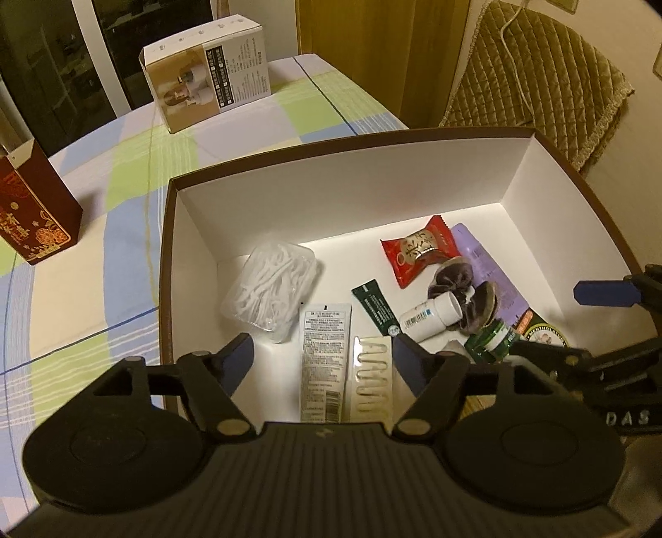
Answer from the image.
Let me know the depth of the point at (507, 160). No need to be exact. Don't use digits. twenty-seven centimetres
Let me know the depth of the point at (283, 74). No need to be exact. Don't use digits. fifty centimetres
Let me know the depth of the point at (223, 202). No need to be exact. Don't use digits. twenty-three centimetres
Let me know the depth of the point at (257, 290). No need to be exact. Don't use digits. twenty-six centimetres
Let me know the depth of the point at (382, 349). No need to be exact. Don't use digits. twenty-one centimetres
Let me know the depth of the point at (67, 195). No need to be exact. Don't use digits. thirty-one centimetres
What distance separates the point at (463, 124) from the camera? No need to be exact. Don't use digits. seventy-four centimetres
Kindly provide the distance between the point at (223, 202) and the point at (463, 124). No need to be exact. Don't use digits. seventy-seven centimetres
